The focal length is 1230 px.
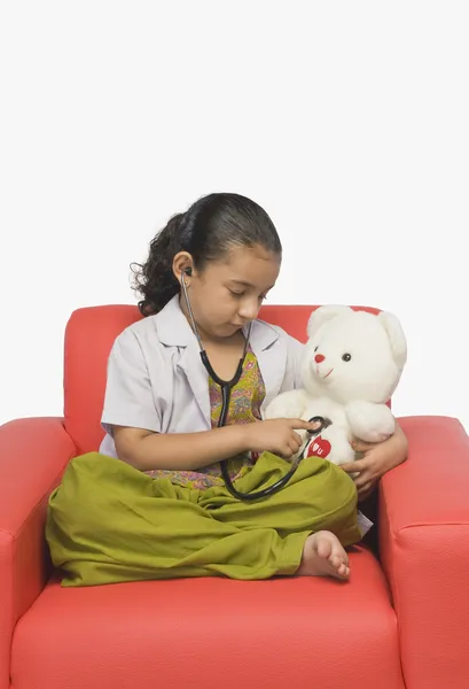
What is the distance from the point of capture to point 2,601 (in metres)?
2.21

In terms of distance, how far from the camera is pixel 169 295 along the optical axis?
2887 millimetres

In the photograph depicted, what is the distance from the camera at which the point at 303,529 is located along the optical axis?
2426mm

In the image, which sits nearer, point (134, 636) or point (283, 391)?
point (134, 636)

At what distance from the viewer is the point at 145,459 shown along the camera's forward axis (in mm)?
2584

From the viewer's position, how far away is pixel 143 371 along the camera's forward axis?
2.69 m

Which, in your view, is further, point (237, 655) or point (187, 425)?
point (187, 425)

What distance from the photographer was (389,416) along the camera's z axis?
2596 mm

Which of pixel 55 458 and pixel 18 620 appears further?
pixel 55 458

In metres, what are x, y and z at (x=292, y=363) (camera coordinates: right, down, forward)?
(0.14, 0.04, 2.85)

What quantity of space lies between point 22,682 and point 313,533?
2.05ft

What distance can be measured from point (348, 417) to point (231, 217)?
496 millimetres

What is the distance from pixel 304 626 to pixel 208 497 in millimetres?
429

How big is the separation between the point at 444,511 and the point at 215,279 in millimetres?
725

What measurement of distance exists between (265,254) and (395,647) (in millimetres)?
866

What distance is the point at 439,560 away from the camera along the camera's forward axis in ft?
7.16

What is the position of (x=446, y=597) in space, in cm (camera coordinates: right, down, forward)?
(38, 45, 218)

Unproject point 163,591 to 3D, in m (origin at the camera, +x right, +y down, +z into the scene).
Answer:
(-0.13, 0.46, 2.29)

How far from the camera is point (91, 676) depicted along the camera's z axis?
7.22 ft

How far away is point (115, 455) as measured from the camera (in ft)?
9.10

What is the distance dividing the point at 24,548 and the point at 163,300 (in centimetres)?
79
